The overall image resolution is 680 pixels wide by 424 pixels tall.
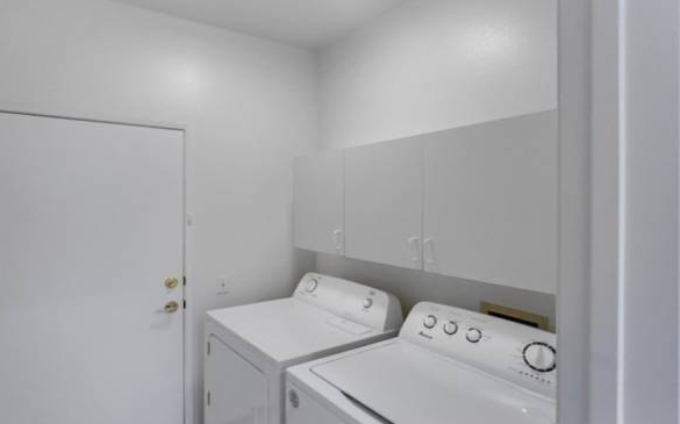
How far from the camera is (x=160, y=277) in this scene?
2244 millimetres

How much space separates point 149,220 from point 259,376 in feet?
3.95

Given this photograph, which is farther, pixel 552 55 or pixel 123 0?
pixel 123 0

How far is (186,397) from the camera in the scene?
90.5 inches

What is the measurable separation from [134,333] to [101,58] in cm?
163

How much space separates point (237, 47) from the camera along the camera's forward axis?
2.58m

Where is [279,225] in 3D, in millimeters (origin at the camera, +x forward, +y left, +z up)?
(2776, 466, -109)

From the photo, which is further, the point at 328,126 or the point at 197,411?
the point at 328,126

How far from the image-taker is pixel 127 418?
2.10 metres

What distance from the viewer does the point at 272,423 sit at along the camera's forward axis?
156 cm

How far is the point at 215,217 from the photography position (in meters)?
2.48

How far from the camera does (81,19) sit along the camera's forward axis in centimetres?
203

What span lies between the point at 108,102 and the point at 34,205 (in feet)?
2.29

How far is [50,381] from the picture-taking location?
6.17 feet

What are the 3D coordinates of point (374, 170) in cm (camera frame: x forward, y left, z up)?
(196, -17, 21)

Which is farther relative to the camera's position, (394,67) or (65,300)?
(394,67)

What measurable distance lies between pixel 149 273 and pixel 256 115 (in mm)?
1291

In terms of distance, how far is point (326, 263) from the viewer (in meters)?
2.84

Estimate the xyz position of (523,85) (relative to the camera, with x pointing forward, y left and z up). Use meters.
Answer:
(1.80, -0.82, 0.57)

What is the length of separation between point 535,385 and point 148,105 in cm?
241

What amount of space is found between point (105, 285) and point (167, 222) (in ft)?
1.66

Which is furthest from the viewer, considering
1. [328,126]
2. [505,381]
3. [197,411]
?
[328,126]

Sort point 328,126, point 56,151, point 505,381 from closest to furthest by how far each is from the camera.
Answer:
point 505,381
point 56,151
point 328,126
